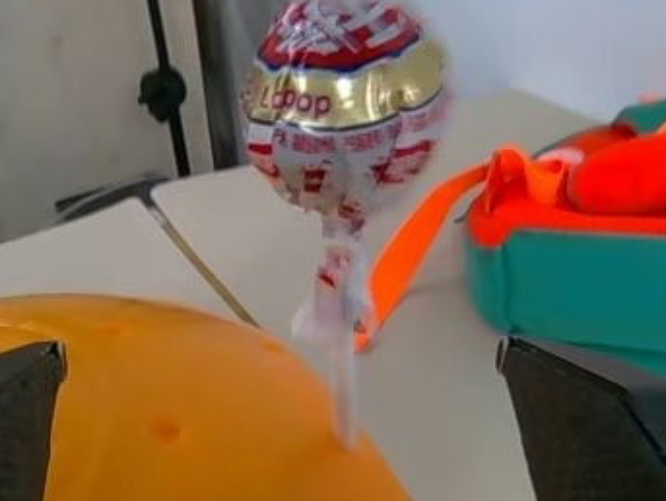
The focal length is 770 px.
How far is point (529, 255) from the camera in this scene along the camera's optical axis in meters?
0.42

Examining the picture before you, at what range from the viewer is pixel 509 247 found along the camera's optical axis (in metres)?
0.42

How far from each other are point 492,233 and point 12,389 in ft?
1.21

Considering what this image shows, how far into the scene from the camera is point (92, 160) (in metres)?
1.00

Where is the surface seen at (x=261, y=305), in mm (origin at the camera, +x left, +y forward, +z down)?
(46, 480, 35)

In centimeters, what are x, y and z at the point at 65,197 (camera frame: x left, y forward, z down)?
(36.2, 100.7, -7.3)

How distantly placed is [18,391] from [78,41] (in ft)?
3.06

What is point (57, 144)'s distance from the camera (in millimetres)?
972

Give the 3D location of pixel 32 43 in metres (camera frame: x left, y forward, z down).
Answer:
(0.366, 0.911, -0.252)

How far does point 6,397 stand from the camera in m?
0.08

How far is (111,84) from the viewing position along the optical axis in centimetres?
96.2

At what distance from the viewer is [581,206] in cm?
45.0

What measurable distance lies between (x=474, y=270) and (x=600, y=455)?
1.198 feet

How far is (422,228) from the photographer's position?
50.3cm

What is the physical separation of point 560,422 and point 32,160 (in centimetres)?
98.4

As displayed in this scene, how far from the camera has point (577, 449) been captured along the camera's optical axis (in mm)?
84
